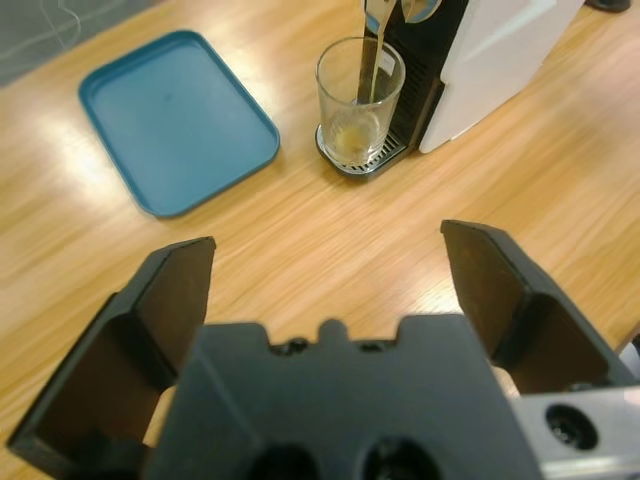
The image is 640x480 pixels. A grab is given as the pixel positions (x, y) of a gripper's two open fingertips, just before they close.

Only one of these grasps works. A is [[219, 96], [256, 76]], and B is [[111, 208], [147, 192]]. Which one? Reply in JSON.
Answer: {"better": "A", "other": "off_balance"}

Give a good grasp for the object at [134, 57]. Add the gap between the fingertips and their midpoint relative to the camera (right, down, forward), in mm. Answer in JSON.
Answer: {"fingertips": [[228, 91], [248, 81]], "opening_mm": 28, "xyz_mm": [-108, -212, 364]}

